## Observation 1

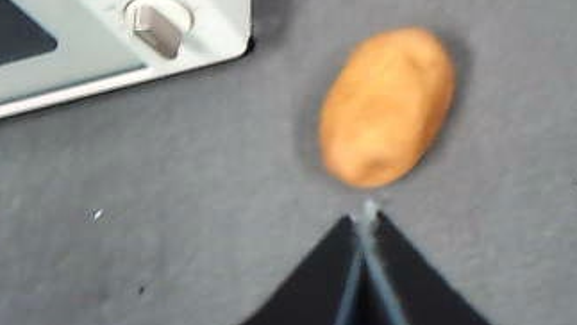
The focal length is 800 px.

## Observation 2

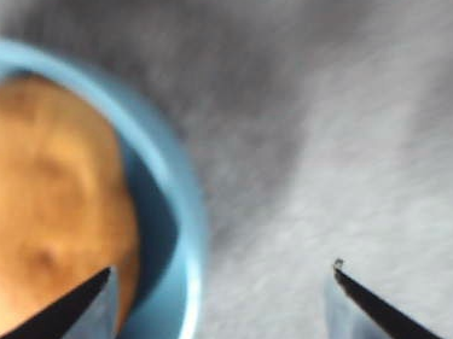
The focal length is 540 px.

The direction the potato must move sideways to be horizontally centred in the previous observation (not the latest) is left.
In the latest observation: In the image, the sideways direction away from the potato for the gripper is right.
